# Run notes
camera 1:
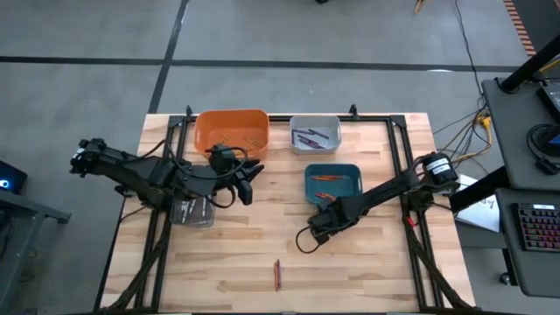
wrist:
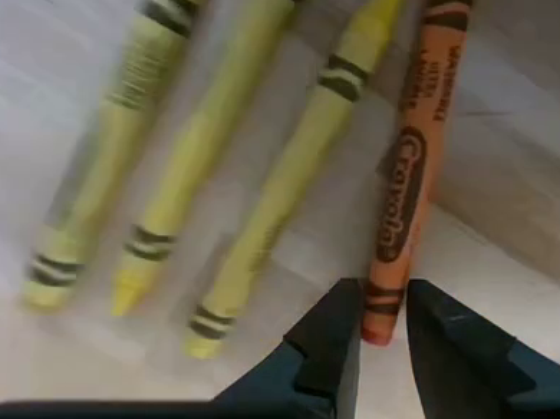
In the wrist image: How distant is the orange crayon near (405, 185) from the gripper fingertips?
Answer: About 2.9 cm.
